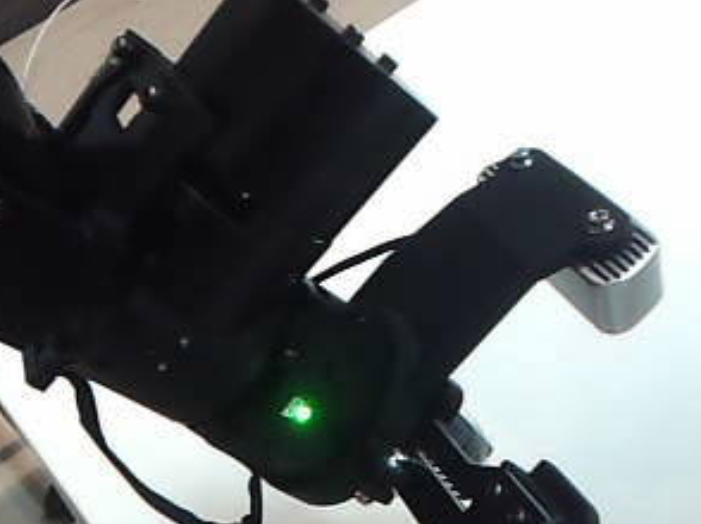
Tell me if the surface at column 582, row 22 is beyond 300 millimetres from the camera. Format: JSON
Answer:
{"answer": true}
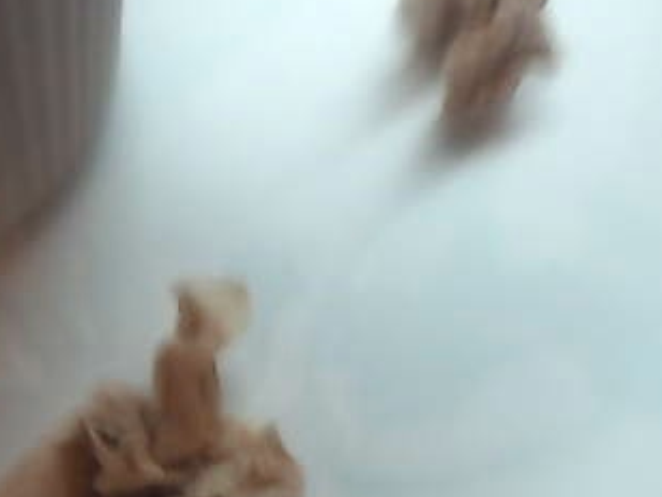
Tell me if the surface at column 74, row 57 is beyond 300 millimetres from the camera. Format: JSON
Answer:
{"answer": false}
